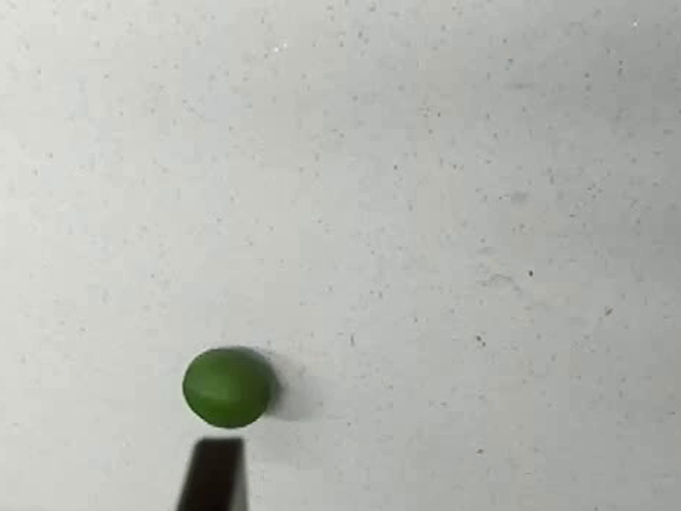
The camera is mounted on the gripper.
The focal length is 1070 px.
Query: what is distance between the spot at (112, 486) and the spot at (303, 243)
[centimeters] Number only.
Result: 31.3
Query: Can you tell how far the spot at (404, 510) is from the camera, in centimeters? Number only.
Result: 82.4
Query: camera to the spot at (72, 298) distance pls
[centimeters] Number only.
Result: 82.6
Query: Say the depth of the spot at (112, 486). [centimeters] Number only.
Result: 90.6
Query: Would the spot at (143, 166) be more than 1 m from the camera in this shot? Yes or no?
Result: No
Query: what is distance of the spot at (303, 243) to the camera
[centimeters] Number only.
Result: 74.4
